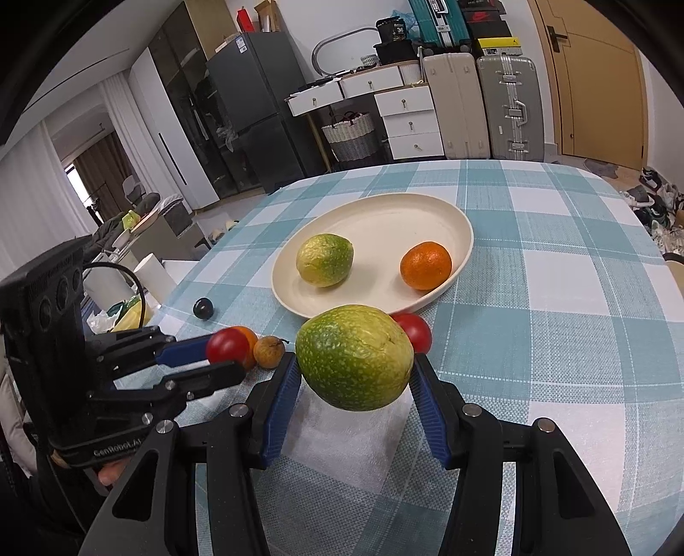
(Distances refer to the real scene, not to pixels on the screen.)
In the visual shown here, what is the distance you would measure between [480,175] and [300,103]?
182.9 centimetres

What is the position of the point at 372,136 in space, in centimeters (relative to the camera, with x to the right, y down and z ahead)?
(13.8, -120.0, 170.9)

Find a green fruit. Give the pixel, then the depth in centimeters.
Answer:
[354,357], 9.8 centimeters

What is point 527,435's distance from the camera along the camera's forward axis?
0.064 m

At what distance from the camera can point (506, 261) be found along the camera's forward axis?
0.720 ft

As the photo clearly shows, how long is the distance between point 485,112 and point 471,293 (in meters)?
1.654

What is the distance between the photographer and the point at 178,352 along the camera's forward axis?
154mm

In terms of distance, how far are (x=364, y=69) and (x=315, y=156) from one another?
882 mm

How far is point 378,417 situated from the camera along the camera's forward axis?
16.0cm

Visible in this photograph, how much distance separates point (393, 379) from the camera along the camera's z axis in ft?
0.326

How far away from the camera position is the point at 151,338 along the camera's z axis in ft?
0.505

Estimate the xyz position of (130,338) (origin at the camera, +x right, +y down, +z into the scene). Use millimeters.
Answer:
(-177, 34, 149)

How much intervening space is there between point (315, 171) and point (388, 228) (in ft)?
6.718

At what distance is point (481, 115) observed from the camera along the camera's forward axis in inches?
47.26

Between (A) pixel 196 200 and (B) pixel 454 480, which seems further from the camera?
(A) pixel 196 200

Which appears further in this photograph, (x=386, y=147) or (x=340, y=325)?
(x=386, y=147)

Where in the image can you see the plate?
[464, 252]

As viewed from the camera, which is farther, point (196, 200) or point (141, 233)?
point (196, 200)

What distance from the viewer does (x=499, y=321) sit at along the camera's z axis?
0.592ft
